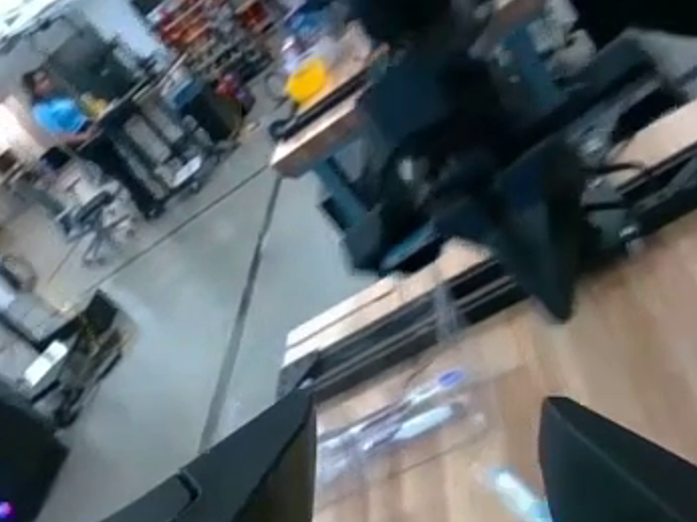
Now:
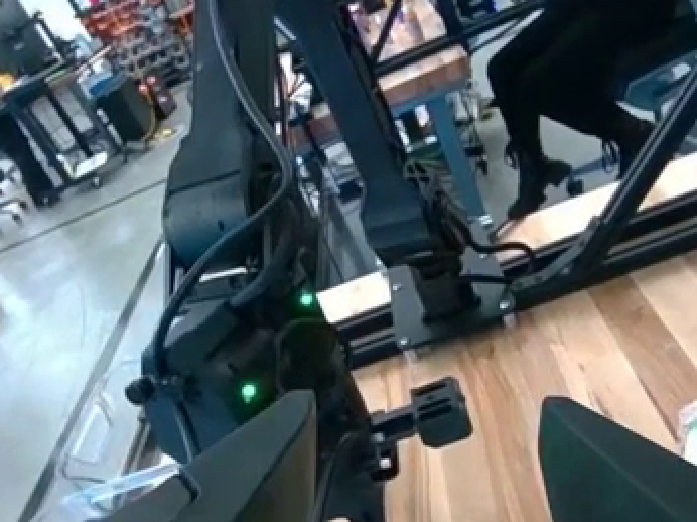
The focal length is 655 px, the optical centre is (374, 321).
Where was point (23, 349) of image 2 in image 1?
[157, 354]
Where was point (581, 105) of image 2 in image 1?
[673, 8]
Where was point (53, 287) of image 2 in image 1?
[173, 292]
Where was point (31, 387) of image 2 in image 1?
[170, 388]
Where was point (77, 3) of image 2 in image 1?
[149, 18]
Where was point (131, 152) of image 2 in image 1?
[222, 151]
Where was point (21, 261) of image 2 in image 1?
[141, 272]
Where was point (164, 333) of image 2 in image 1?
moved
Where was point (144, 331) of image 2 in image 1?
[262, 321]
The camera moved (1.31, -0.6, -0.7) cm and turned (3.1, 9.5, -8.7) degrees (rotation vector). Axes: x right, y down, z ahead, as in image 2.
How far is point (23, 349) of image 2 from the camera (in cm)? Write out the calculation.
Same point in image 1: (157, 354)
Lens distortion: small
With the camera's turn undone = (157, 354) rotated by (-3.1, -9.5, 8.7) degrees = (22, 349)
Shift in x = 22 - 23 = -1 px, too small to triangulate
Depth by eye ≈ 359.2 cm
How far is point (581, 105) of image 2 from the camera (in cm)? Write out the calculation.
Same point in image 1: (673, 8)
Lens distortion: small
With the camera's turn undone = (673, 8) rotated by (-3.1, -9.5, 8.7) degrees = (582, 105)
Shift in x = 582 - 581 = 1 px, too small to triangulate
Depth by eye ≈ 199.4 cm
